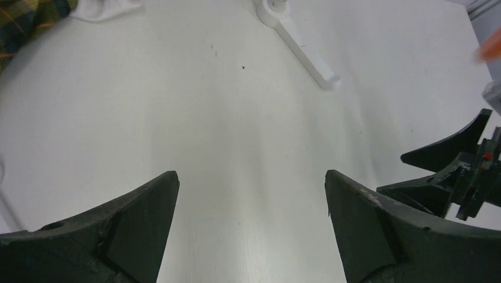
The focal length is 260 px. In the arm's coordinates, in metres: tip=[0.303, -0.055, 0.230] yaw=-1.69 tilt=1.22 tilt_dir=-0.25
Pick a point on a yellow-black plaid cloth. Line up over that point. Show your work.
Yellow-black plaid cloth: at (28, 16)
Spot straight below the gripper: (200, 203)
Gap right in the picture ≈ -0.221 m
Gap up in the picture ≈ 0.210 m
Picture right, in the arm's axes = (cos(yaw), sin(yaw)) = (cos(-1.69), sin(-1.69)) = (-0.119, -0.993)
Picture up, in the arm's axes = (-sin(yaw), cos(yaw)) = (0.993, -0.119)
Move = gap right × picture right + gap up × picture up = -0.221 × (-0.119, -0.993) + 0.210 × (0.993, -0.119) = (0.235, 0.194) m
New position = tip + move = (0.303, -0.055) + (0.235, 0.194) = (0.538, 0.139) m
Length of the move = √(0.235² + 0.194²) = 0.305 m
Lined up already (within 0.02 m)? 0.305 ≥ 0.02, so no
